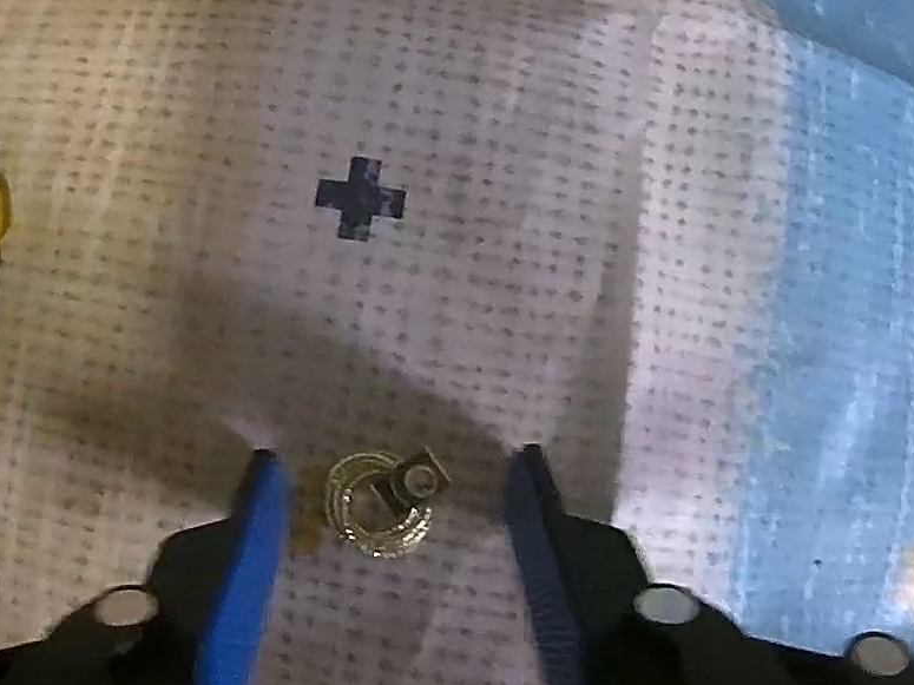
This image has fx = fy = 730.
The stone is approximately 0.7 inches in width.
